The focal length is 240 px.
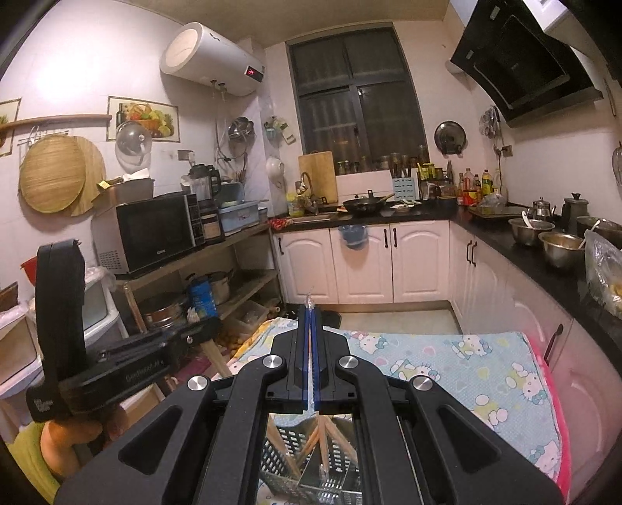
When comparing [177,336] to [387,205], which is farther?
[387,205]

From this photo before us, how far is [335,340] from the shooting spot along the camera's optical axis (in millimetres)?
95

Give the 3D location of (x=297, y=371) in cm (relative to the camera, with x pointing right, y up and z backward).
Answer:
(-0.4, -4.0, -7.6)

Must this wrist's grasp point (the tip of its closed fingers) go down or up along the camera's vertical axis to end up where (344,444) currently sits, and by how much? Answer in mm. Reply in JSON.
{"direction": "down", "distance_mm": 177}

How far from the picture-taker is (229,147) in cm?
177.7

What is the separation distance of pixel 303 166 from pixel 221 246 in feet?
3.858

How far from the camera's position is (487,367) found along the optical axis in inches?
14.68

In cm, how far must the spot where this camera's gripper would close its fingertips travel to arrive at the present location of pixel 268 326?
61.7

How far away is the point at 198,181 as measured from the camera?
115.3cm

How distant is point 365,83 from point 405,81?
38.9 cm

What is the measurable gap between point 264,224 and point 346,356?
1620 millimetres

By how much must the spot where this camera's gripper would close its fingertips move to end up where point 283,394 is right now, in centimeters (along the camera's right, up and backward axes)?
(-0.9, -0.7, 6.3)

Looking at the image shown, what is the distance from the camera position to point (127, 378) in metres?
0.086

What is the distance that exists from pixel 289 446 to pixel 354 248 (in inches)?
54.95

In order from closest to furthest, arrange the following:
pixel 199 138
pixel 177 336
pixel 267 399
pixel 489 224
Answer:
pixel 267 399 → pixel 177 336 → pixel 489 224 → pixel 199 138

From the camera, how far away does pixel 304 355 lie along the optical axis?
0.279ft

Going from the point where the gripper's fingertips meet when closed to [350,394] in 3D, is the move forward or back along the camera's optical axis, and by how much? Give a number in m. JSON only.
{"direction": "back", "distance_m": 0.062}

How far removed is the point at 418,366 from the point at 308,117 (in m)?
2.314

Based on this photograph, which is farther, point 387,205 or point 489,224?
point 387,205

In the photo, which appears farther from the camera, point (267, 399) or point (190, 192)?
point (190, 192)

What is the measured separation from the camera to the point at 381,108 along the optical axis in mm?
1804

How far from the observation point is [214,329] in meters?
0.184

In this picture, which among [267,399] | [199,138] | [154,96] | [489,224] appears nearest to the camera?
[267,399]

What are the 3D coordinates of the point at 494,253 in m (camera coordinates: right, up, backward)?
(0.715, 0.011, -0.720)

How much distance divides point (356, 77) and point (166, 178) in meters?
1.904

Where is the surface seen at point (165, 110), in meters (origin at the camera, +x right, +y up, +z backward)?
(-0.944, 0.957, -1.143)

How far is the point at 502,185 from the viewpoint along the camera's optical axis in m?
1.240
